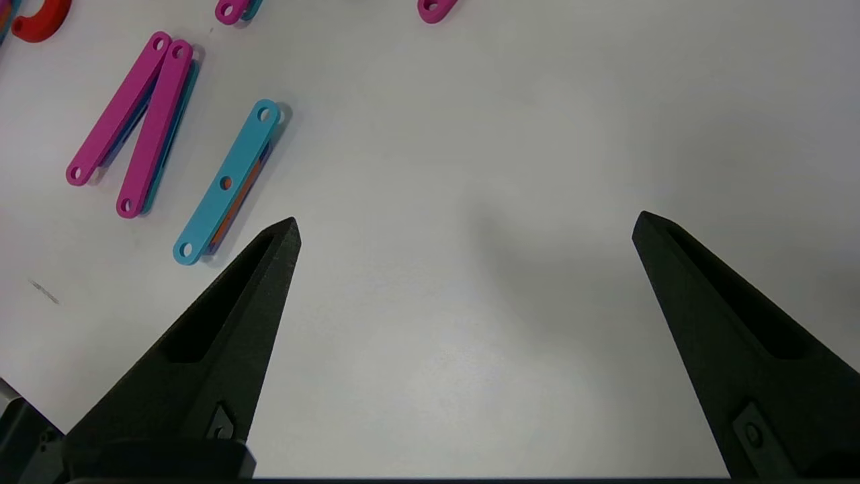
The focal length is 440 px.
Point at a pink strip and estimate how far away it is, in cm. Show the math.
Pixel: (111, 122)
Endpoints: (72, 184), (168, 35)
Size in the image = sqrt((168 - 72)**2 + (184 - 35)**2) = 177 px
Physical size ~ 12.8 cm
Depth = focal length * physical size / size in the image = 440 * 12.8 / 177 = 31.8 cm
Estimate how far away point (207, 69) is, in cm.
30.7
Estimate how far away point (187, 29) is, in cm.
31.7
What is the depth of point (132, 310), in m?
0.300
